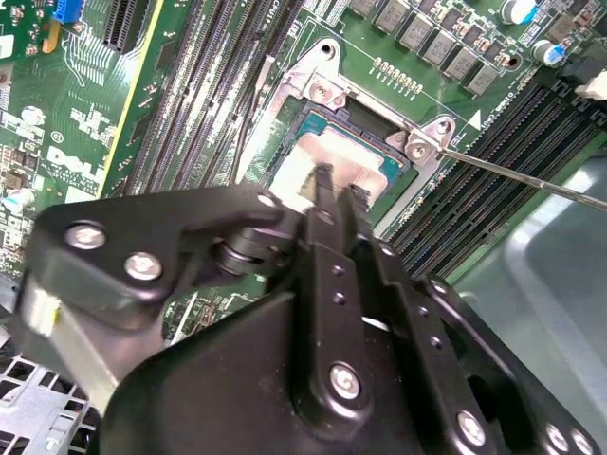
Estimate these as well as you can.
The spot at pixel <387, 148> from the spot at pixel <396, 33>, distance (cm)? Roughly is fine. 4 centimeters
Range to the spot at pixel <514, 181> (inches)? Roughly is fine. 6 inches
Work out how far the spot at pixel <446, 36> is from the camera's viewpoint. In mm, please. 129 millimeters
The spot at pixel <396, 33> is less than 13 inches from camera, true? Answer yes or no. yes
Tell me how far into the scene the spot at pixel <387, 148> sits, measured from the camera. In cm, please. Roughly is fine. 16 centimeters
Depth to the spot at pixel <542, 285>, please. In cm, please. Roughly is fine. 16 centimeters
